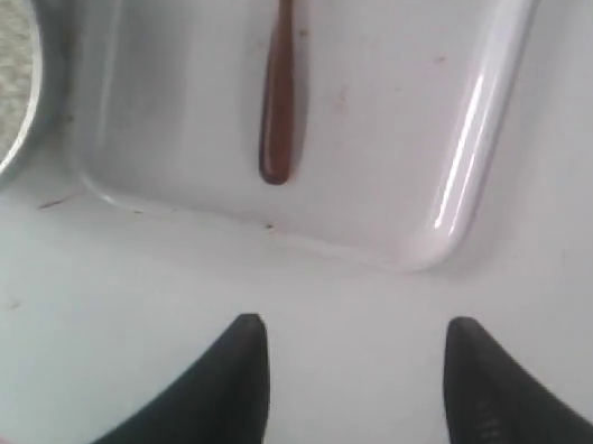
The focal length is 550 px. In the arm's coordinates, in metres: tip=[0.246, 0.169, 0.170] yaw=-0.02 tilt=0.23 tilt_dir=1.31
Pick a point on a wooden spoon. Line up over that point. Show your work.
Wooden spoon: at (277, 120)
Where the gripper would land: (333, 247)
Offset right in the image ≈ -0.028 m
Offset up in the image ≈ 0.064 m
Image right, in the arm's axes = (cos(yaw), sin(yaw)) = (cos(-0.02), sin(-0.02)) = (1.000, -0.020)
Image up, in the arm's axes = (-sin(yaw), cos(yaw)) = (0.020, 1.000)
Move = offset right × image right + offset up × image up = -0.028 × (1.000, -0.020) + 0.064 × (0.020, 1.000) = (-0.027, 0.065) m
Target = tip + move = (0.246, 0.169) + (-0.027, 0.065) = (0.219, 0.234) m
Length of the move = √((-0.027)² + 0.065²) = 0.070 m
Lined up already (within 0.02 m)? 0.070 ≥ 0.02, so no
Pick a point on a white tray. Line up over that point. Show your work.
White tray: at (405, 73)
Where the gripper would land: (333, 247)
Offset right in the image ≈ 0.035 m
Offset up in the image ≈ 0.091 m
Image right, in the arm's axes = (cos(yaw), sin(yaw)) = (cos(-0.02), sin(-0.02)) = (1.000, -0.020)
Image up, in the arm's axes = (-sin(yaw), cos(yaw)) = (0.020, 1.000)
Move = offset right × image right + offset up × image up = 0.035 × (1.000, -0.020) + 0.091 × (0.020, 1.000) = (0.037, 0.090) m
Target = tip + move = (0.246, 0.169) + (0.037, 0.090) = (0.283, 0.259) m
Length of the move = √(0.037² + 0.090²) = 0.097 m
Lined up already (within 0.02 m)? 0.097 ≥ 0.02, so no
